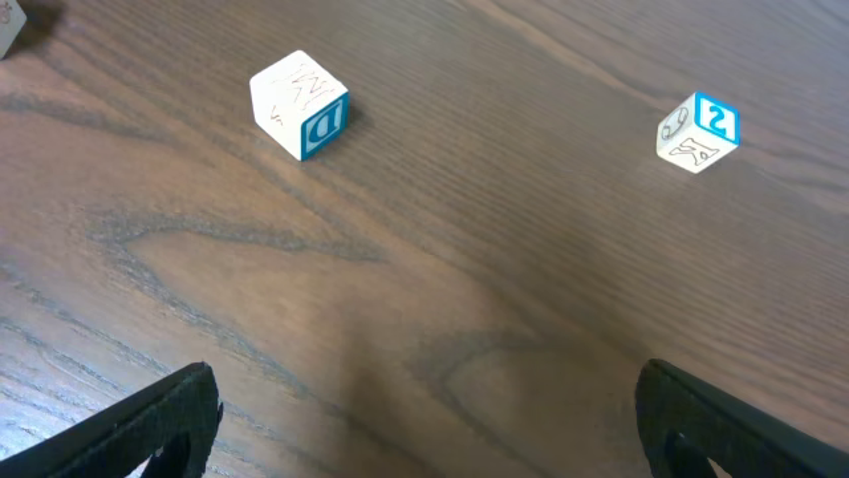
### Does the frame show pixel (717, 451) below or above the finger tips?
Below.

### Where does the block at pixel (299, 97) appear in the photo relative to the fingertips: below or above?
Above.

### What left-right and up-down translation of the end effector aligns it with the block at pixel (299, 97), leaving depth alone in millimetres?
51 mm left / 50 mm up.

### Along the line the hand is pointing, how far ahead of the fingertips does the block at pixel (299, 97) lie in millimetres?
About 112 mm.

